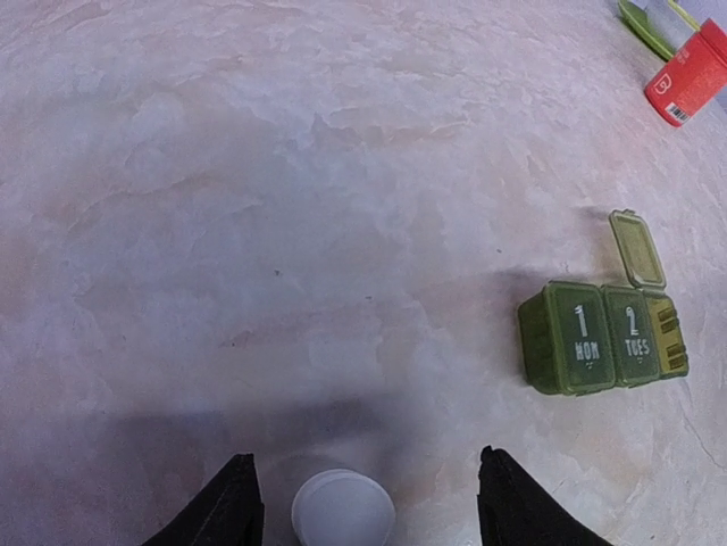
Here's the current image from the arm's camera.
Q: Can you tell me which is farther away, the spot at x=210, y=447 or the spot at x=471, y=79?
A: The spot at x=471, y=79.
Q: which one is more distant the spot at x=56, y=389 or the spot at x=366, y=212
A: The spot at x=366, y=212.
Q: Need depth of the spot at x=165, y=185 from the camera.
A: ~13.6 centimetres.
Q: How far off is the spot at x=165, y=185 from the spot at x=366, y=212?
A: ~7.8 centimetres.
